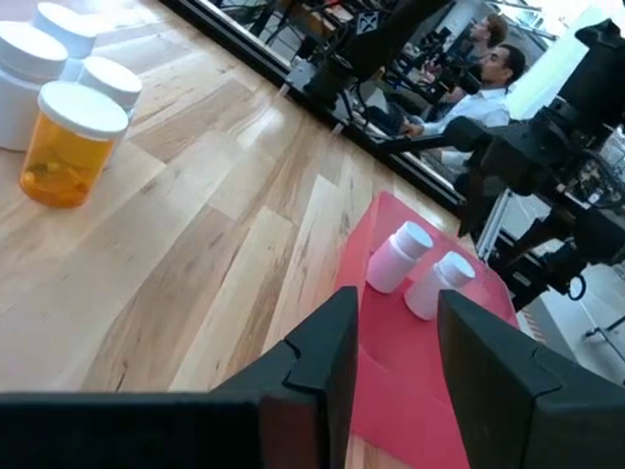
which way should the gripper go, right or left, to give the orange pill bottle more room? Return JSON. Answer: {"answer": "right"}
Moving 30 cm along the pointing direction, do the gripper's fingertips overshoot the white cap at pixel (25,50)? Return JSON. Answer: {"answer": true}
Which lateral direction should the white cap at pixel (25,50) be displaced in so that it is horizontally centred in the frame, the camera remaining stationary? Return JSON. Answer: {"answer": "right"}
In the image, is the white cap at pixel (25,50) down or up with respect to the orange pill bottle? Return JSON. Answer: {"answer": "up"}
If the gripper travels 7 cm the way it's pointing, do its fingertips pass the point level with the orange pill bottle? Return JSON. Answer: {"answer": false}
